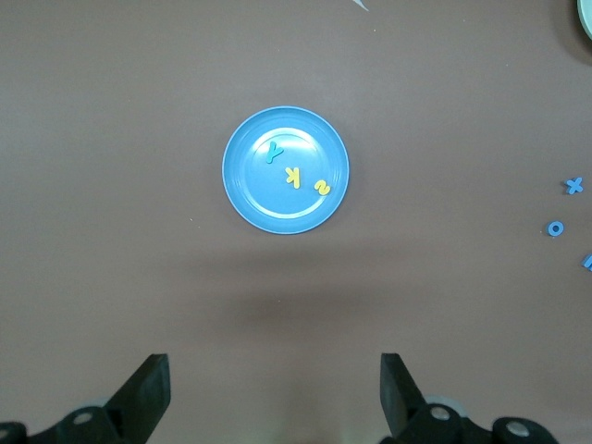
(1) Point (60, 161) is less than 100 cm from camera, true?
A. No
B. Yes
Solution: B. Yes
(2) How far away does the round mid-blue plate seen at (249, 189) sit from the point where this was shot?
A. 36.2 cm
B. 22.7 cm
C. 57.8 cm
Solution: C. 57.8 cm
(3) the camera and point (279, 351) more than 100 cm apart?
A. No
B. Yes
Solution: A. No
(4) distance from point (60, 161) to the round mid-blue plate seen at (249, 189)?
A. 58.9 cm
B. 31.2 cm
C. 16.5 cm
Solution: B. 31.2 cm
(5) Is point (87, 318) more than 80 cm from where the picture was taken?
A. No
B. Yes
Solution: A. No
(6) Camera-to-point (194, 204) range?
A. 58.9 cm
B. 40.5 cm
Solution: A. 58.9 cm
(7) Report the point-to-point distance between point (279, 351) and point (59, 101).
A. 54.6 cm
B. 30.4 cm
C. 98.0 cm
D. 176.0 cm
Solution: A. 54.6 cm
(8) What is the distance between the camera and point (486, 411)?
A. 39.7 cm
B. 104.3 cm
C. 64.4 cm
D. 168.9 cm
Solution: C. 64.4 cm
